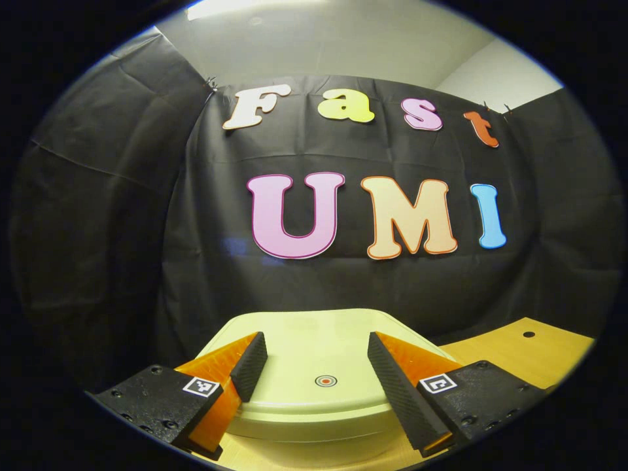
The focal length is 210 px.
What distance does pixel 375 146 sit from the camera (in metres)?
0.644

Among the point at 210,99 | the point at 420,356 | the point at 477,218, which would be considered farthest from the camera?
the point at 210,99

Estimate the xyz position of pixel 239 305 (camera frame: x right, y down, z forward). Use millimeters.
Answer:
(-245, 258, 611)

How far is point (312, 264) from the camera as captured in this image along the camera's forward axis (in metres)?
0.602

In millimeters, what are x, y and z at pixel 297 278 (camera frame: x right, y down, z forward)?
(-48, 145, 601)

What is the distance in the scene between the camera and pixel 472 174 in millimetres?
599

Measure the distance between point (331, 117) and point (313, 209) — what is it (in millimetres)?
425

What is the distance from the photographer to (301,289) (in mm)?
598

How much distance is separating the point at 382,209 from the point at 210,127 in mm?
750

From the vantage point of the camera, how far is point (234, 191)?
2.064 ft

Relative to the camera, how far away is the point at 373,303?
0.592 m

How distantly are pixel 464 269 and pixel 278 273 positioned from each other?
63.4 centimetres

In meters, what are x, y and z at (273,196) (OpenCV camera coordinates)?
(-0.123, -0.135, 0.615)

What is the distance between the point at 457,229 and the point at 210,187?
2.862 ft

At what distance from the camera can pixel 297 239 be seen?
603 millimetres

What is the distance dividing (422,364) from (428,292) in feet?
2.000

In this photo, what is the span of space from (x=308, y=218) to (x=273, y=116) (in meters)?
0.477

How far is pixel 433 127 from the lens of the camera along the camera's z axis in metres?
0.636

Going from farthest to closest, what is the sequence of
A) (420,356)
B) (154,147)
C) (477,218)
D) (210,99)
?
1. (210,99)
2. (477,218)
3. (154,147)
4. (420,356)

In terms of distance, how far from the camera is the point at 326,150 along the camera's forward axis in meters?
0.631

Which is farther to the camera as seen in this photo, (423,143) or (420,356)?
(423,143)

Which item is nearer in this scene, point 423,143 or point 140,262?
point 140,262

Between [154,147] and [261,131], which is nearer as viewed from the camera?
[154,147]
